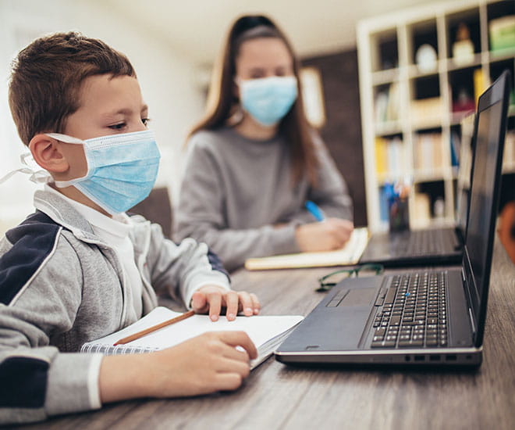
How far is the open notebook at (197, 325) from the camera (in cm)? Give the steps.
Edge pixels: (82, 351), (303, 318)
Actual size ≈ 34.1 cm
Size in pixels = √((303 - 82)² + (351 - 318)²) = 223 px
Focal length ≈ 450 px
Depth = focal length · actual size / size in pixels = 450 · 34.1 / 223 = 68.8 cm
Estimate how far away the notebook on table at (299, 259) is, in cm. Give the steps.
Edge pixels: (245, 268), (369, 233)
Actual size ≈ 37.5 cm
Size in pixels = √((369 - 245)² + (268 - 233)²) = 129 px
Depth = focal length · actual size / size in pixels = 450 · 37.5 / 129 = 130.8 cm
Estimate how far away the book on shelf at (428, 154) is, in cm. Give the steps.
Edge pixels: (428, 133), (428, 170)
Actual size ≈ 27.4 cm
Size in pixels = 170 - 133 = 37 px
Depth = focal length · actual size / size in pixels = 450 · 27.4 / 37 = 333.2 cm
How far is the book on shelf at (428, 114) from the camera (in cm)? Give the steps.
Edge pixels: (409, 112), (448, 113)
Actual size ≈ 28.7 cm
Size in pixels = √((448 - 409)² + (113 - 112)²) = 39 px
Depth = focal length · actual size / size in pixels = 450 · 28.7 / 39 = 331.2 cm
